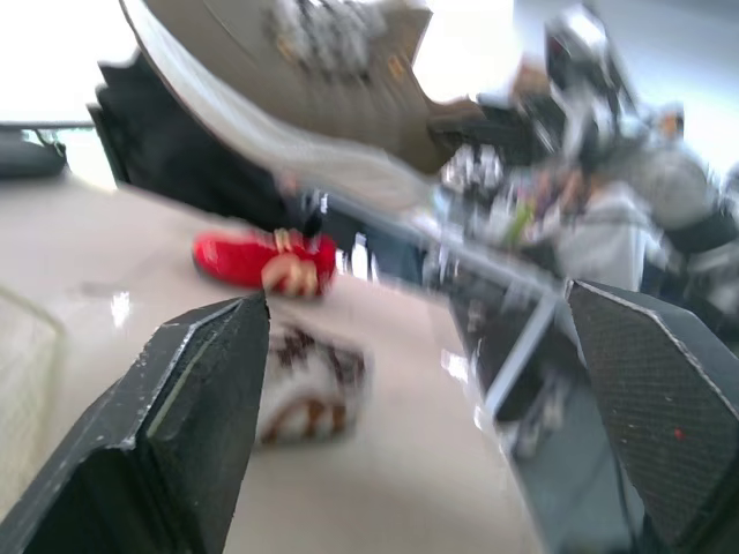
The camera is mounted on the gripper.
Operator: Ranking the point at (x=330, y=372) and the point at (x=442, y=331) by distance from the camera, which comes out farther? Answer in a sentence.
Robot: Of the point at (x=330, y=372) and the point at (x=442, y=331), the camera is farther from the point at (x=442, y=331).
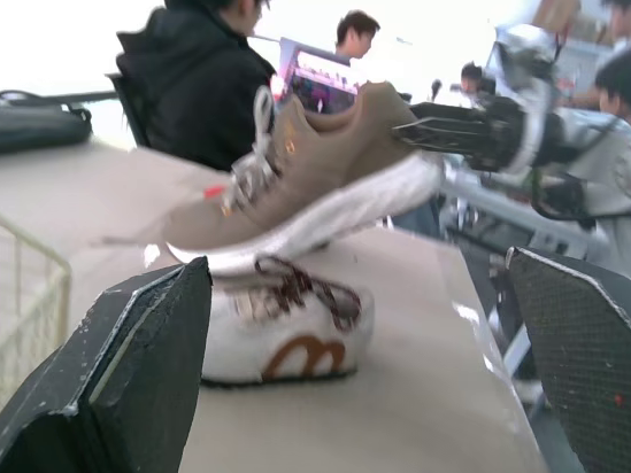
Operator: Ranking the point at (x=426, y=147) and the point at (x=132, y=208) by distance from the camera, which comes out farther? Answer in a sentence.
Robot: Of the point at (x=426, y=147) and the point at (x=132, y=208), the camera is farther from the point at (x=132, y=208).
